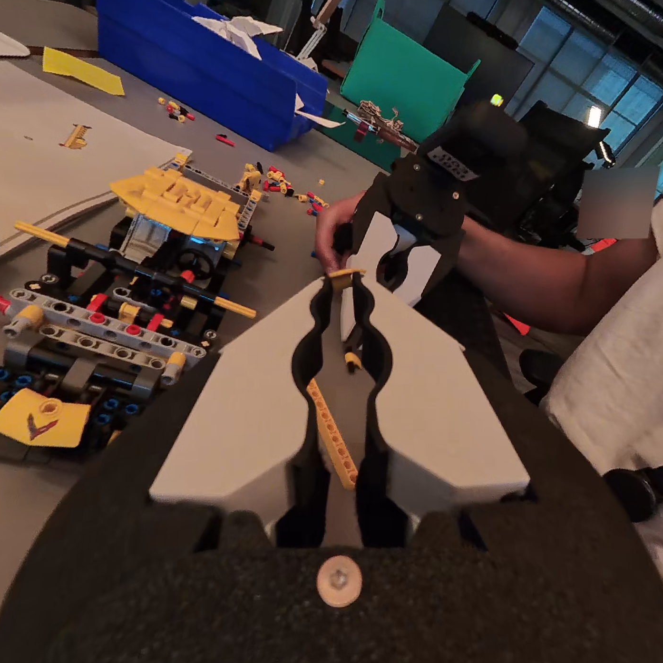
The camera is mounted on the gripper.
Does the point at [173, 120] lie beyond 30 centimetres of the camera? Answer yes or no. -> Yes
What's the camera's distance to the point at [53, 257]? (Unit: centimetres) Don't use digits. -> Twenty centimetres
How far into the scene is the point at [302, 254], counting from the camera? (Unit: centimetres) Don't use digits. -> Thirty-eight centimetres
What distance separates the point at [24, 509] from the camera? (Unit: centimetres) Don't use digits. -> Fifteen centimetres
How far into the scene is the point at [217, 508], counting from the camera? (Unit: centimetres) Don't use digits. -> Six centimetres
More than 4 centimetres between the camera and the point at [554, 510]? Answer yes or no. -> Yes
